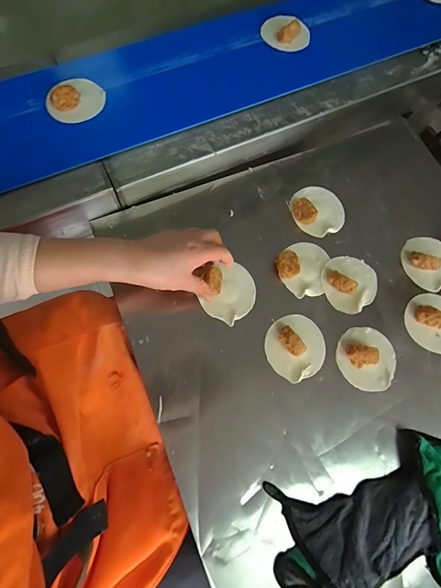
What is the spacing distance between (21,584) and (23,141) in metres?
0.566

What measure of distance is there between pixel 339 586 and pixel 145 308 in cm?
41.6

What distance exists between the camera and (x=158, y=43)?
0.537 metres

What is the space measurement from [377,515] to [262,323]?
26.5cm

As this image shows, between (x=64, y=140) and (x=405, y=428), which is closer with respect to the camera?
(x=405, y=428)

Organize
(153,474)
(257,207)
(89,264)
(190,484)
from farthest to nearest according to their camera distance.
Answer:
(257,207)
(153,474)
(190,484)
(89,264)

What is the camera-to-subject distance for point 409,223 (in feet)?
2.019

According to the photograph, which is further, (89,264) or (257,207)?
(257,207)

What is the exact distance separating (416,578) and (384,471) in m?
0.139

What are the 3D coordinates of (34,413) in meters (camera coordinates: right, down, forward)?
(-0.217, 0.137, 0.395)

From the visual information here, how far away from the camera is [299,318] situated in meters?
0.492

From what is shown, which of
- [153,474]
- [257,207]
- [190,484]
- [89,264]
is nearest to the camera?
[89,264]

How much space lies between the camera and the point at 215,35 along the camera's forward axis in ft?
1.720

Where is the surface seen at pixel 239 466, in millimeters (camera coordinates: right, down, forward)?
(24, 218, 444)

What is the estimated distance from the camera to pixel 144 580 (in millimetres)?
433

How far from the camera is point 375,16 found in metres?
0.588

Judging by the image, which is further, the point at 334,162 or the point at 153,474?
the point at 334,162

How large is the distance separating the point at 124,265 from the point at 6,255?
11.7cm

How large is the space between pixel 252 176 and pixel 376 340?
1.043ft

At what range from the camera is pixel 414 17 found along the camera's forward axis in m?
0.609

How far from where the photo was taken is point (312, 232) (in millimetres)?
522

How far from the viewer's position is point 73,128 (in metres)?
0.542

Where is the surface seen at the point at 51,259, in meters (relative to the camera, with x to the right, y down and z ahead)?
(-0.186, -0.039, 0.357)
